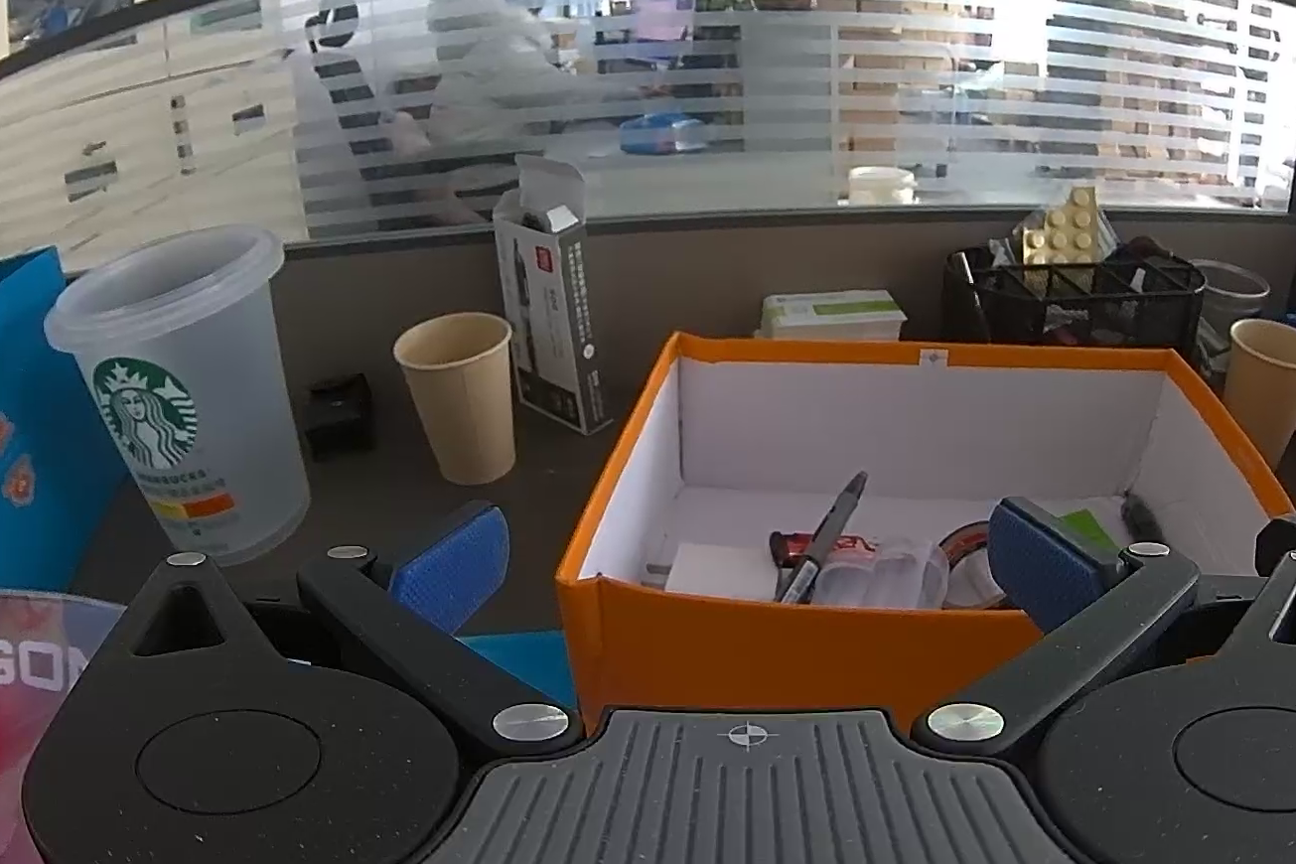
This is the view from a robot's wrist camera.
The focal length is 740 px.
Question: With respect to the paper cup at [459, 396], what is the relative position of the tall grey carton at [551, 307] along the camera's left/right, up/down and forward/back axes? (in centimeters) Round it.
Answer: 4 cm to the right, 5 cm up, 5 cm forward.

Question: Image-space vertical direction of the tall grey carton at [551, 307] relative to the open orange box at [641, 446]: up or down?
Answer: Up.

